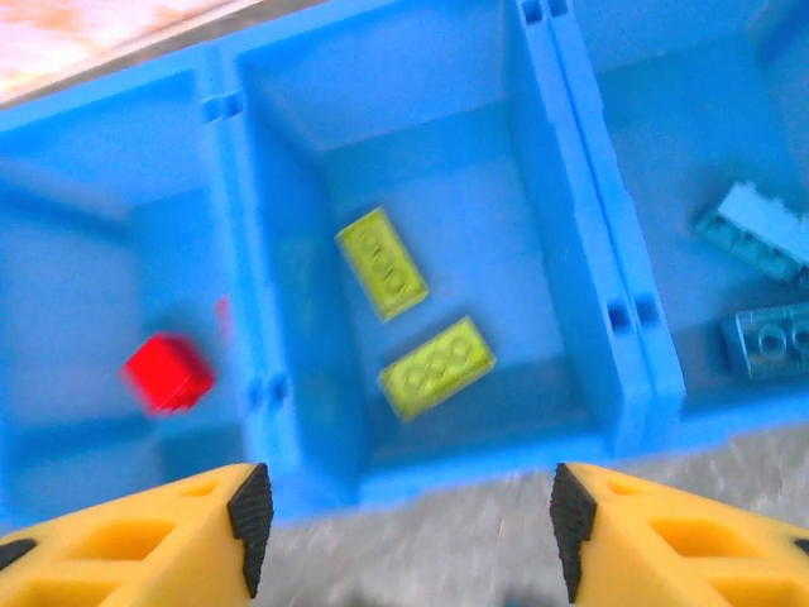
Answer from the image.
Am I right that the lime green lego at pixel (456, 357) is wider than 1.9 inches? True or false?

False

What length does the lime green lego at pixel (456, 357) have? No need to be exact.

Approx. 3 inches

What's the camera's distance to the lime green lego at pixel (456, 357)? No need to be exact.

Approx. 12 inches

